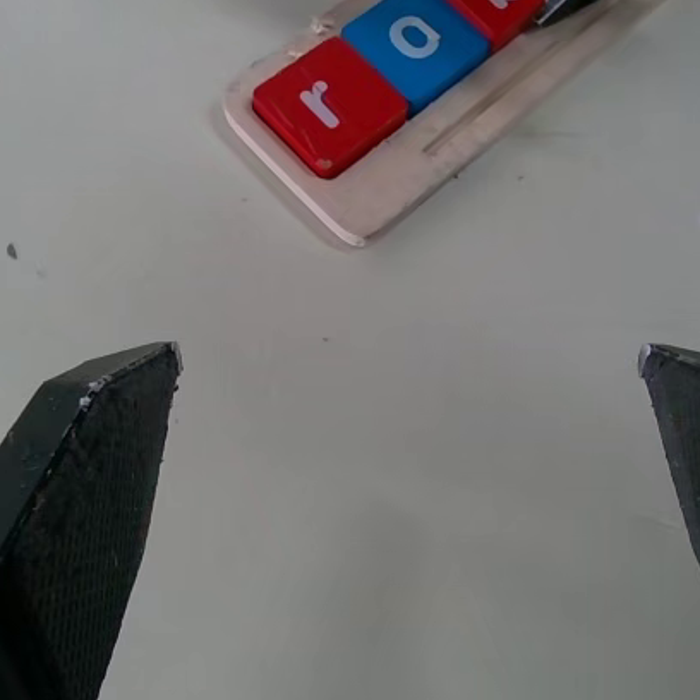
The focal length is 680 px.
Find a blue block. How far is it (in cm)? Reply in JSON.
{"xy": [412, 36], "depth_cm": 17.9}
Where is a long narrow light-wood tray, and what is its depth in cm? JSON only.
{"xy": [405, 170], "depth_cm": 17.2}
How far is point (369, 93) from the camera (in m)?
0.174
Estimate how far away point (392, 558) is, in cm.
14.0
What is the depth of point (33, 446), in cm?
6.6
